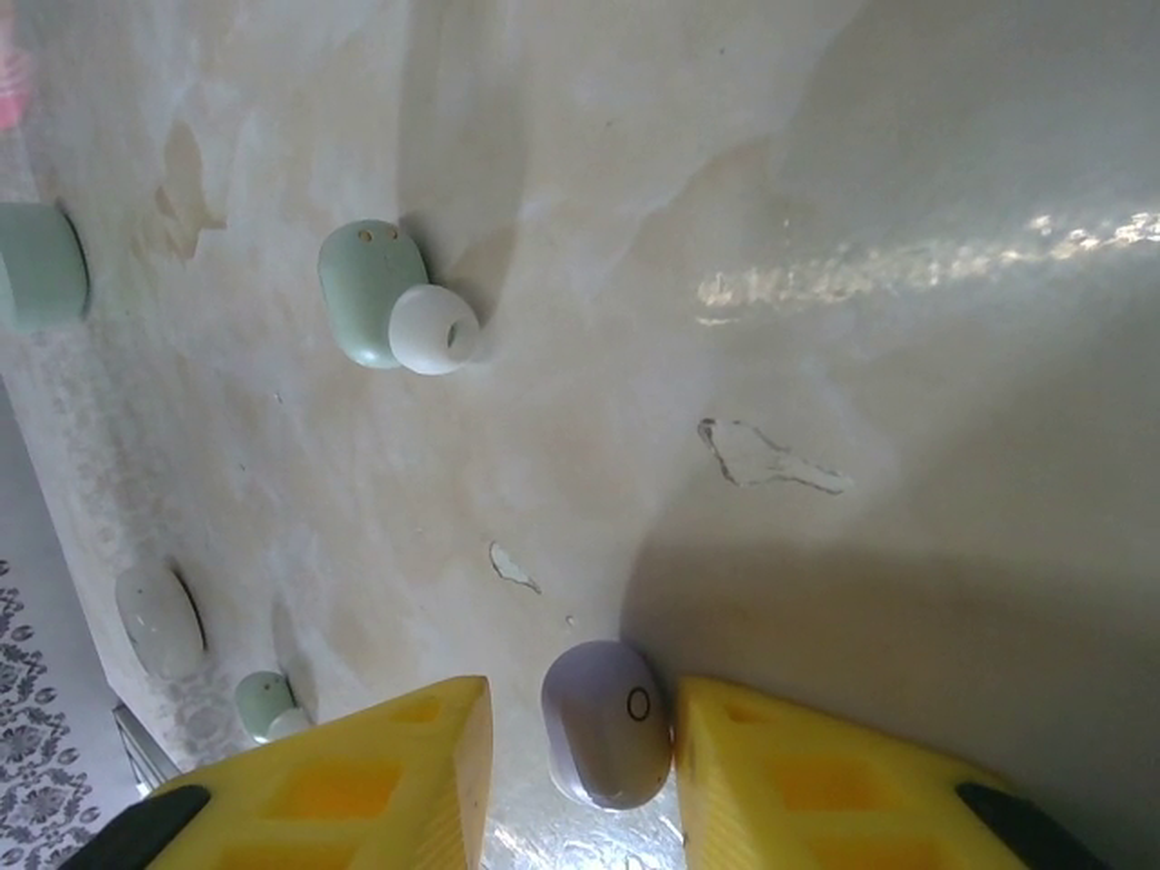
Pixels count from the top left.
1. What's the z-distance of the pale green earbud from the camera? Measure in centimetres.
I'd say 9.8 centimetres.
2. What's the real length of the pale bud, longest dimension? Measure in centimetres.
Probably 4.7 centimetres.
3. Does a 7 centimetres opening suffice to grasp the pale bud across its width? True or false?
True
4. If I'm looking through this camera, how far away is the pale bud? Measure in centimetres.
I'd estimate 27.2 centimetres.
